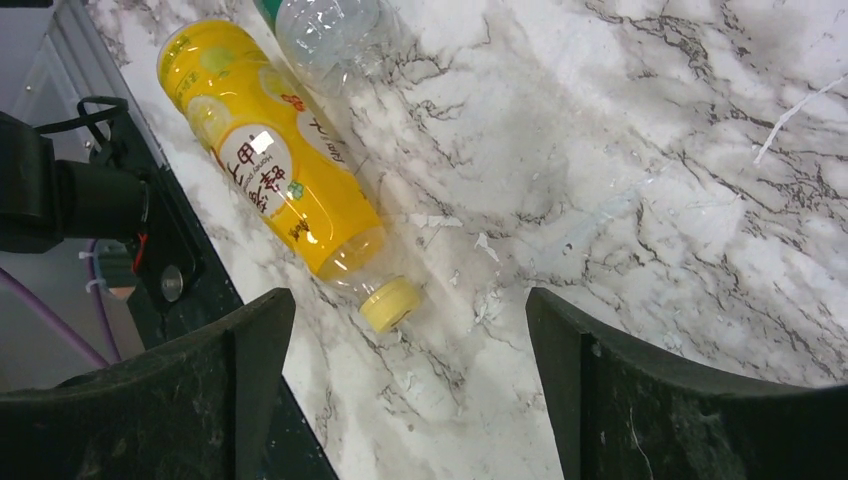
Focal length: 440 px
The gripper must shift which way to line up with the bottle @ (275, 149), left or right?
left
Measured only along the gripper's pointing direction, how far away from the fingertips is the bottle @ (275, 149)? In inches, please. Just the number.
4.2
